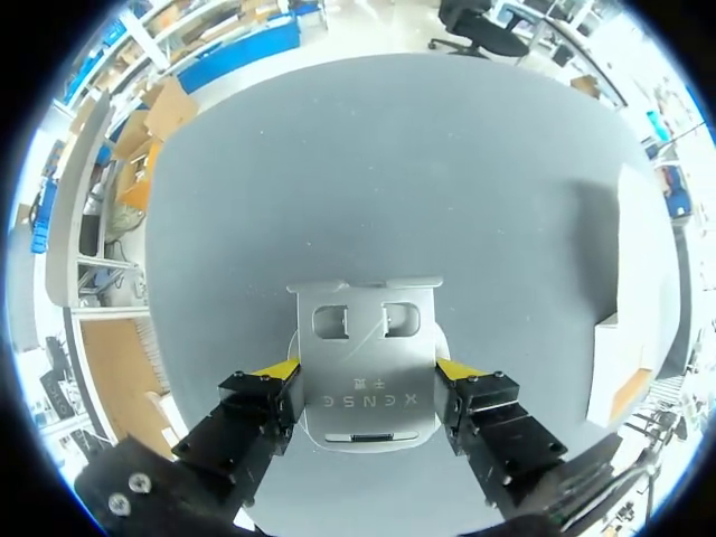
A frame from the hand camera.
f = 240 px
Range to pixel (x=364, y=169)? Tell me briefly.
Pixel (x=364, y=169) appears at a camera distance of 19.8 centimetres.
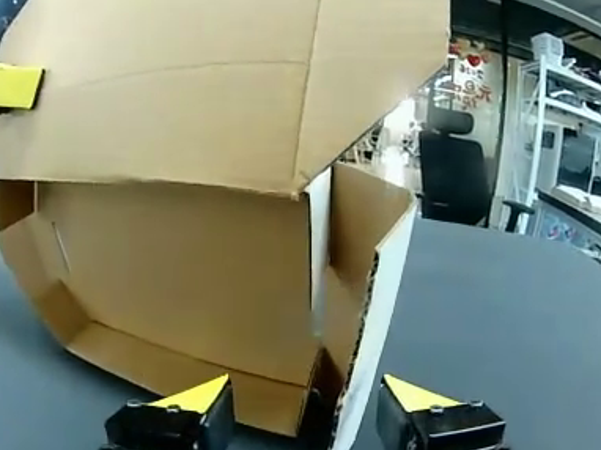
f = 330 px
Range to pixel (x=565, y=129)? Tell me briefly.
Pixel (x=565, y=129) appears at a camera distance of 202.5 centimetres.
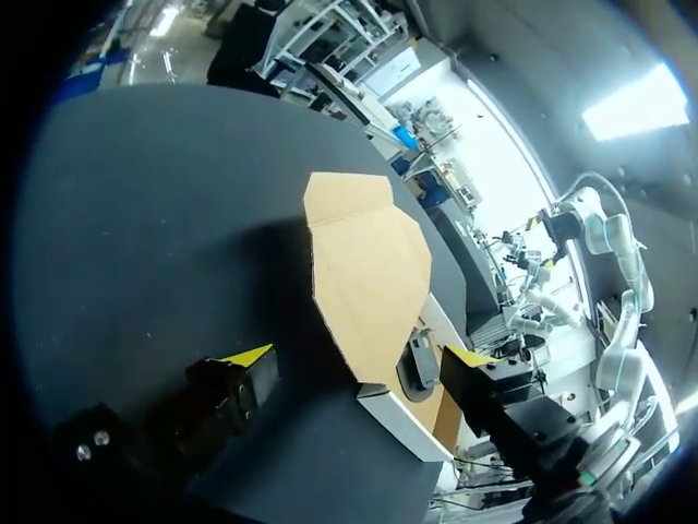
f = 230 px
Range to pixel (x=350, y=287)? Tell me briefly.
Pixel (x=350, y=287) appears at a camera distance of 16.4 centimetres.
